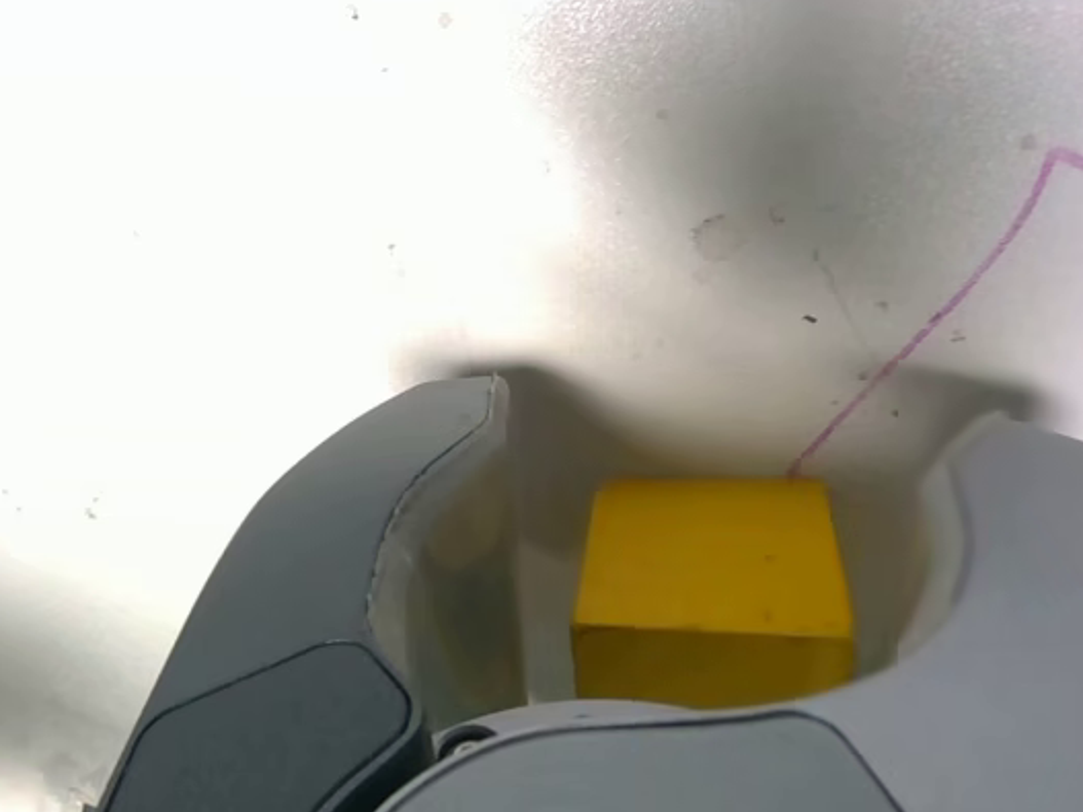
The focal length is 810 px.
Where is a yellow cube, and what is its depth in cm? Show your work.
Position in the image: (712, 603)
Endpoints: (579, 596), (846, 591)
Size in pixels = sqrt((846 - 579)**2 + (596 - 591)**2) = 267 px
Actual size ~ 3.9 cm
Distance from the camera = focal length * actual size / size in pixels = 810 * 3.9 / 267 = 11.8 cm
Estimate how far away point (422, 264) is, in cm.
13.6
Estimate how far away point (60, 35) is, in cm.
12.9
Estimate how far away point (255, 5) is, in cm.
12.0
